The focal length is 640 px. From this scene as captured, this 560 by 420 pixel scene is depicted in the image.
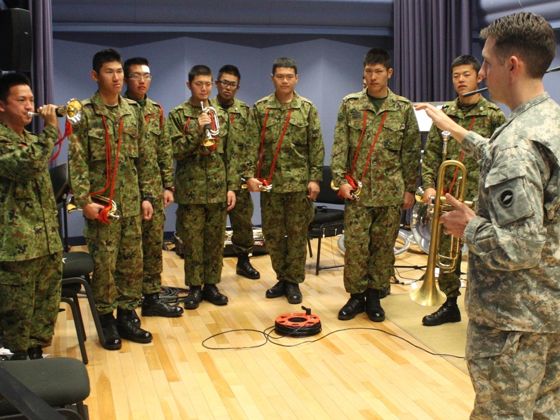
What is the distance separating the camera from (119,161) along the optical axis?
3.93 metres

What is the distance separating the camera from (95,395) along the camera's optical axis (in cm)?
340

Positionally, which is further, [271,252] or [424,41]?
[424,41]

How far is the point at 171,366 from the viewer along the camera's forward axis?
3.81 meters

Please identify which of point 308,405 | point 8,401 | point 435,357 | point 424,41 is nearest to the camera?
point 8,401

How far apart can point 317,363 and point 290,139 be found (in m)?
1.77

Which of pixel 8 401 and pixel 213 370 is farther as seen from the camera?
pixel 213 370

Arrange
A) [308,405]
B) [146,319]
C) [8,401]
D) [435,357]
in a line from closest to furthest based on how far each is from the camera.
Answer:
1. [8,401]
2. [308,405]
3. [435,357]
4. [146,319]

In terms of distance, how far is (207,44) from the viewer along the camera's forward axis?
7.35m

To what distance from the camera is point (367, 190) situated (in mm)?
4438

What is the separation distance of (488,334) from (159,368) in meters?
2.32

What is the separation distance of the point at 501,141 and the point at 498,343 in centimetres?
61

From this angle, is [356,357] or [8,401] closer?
[8,401]

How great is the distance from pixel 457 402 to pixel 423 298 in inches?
31.2

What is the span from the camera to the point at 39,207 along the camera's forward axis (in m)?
3.35

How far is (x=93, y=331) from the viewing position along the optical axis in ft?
14.6

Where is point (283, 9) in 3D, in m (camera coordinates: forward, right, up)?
(6.99, 0.04, 2.18)

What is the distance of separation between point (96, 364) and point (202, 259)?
4.38 ft

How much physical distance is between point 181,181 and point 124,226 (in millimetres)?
886

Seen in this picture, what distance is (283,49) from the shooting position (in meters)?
7.67

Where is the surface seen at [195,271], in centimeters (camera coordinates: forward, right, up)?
(491, -65, -47)

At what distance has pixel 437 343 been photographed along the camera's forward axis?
4.15 metres

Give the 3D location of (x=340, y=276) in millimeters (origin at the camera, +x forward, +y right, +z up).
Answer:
(5884, 560, -614)
